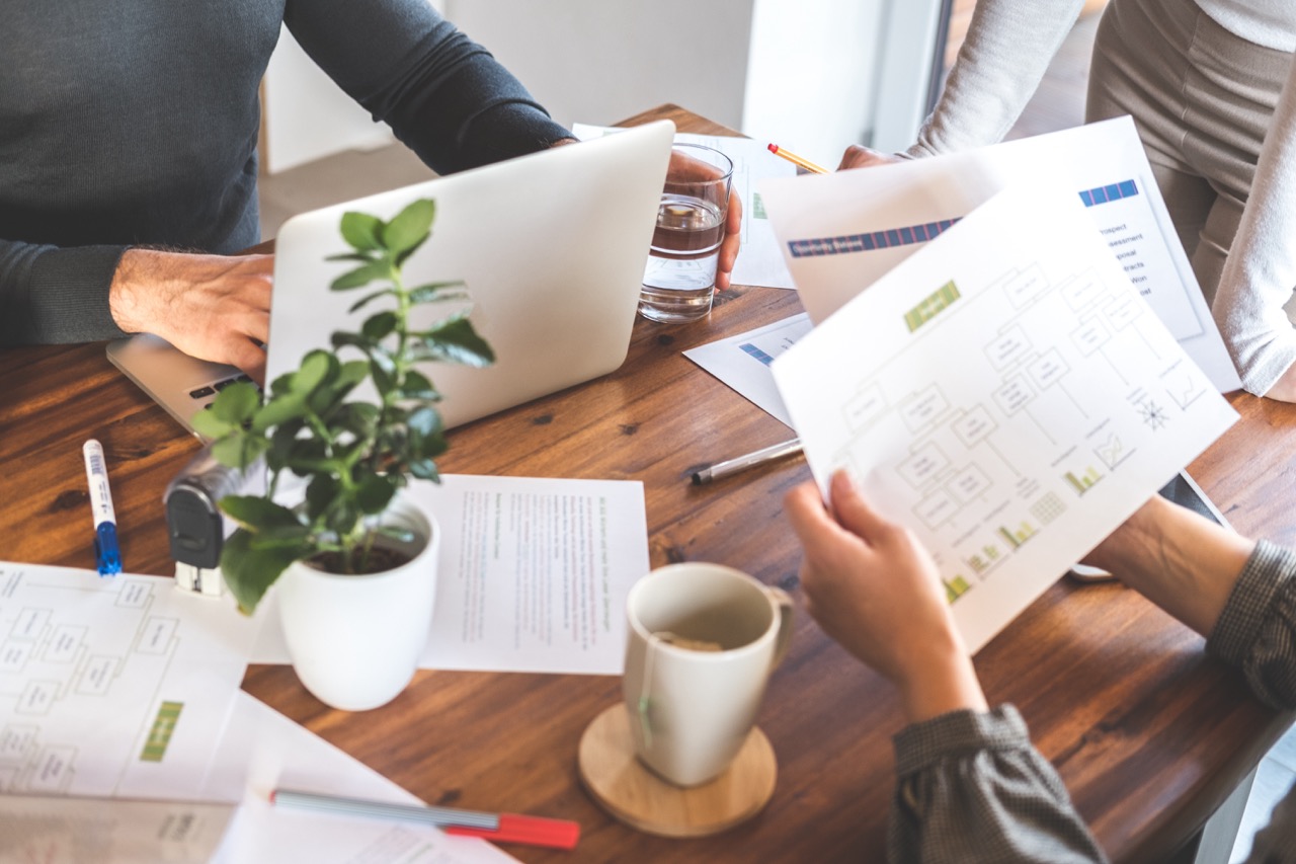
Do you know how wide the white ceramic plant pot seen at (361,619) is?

0.108 m, roughly.

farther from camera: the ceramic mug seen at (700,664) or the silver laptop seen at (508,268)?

The silver laptop is deeper.

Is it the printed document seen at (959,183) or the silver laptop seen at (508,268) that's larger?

The silver laptop, at its longest.

